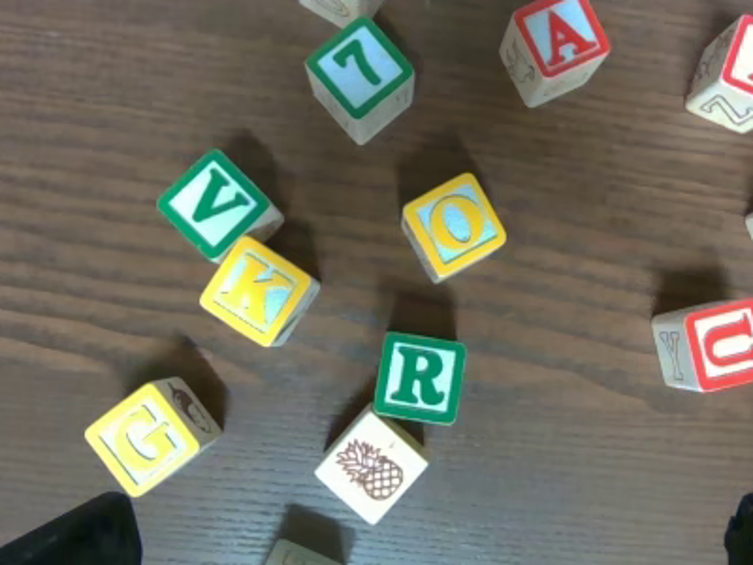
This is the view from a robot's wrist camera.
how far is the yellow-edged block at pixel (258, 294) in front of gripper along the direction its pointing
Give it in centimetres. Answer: 12.8 centimetres
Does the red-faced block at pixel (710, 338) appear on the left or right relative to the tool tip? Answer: right
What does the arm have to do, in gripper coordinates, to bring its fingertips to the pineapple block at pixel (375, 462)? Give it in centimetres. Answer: 1.8 centimetres to the left, 7.2 centimetres down, 10.2 centimetres forward
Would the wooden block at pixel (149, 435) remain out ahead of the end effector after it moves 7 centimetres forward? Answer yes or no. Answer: yes
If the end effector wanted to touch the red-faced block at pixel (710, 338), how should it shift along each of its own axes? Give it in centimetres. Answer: 10.6 centimetres to the right, 3.7 centimetres down, 13.1 centimetres forward
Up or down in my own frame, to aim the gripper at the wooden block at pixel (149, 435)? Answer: down
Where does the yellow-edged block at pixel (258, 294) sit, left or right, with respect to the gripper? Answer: left
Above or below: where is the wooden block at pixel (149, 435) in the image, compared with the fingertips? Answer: above
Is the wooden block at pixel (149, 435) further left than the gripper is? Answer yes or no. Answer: yes
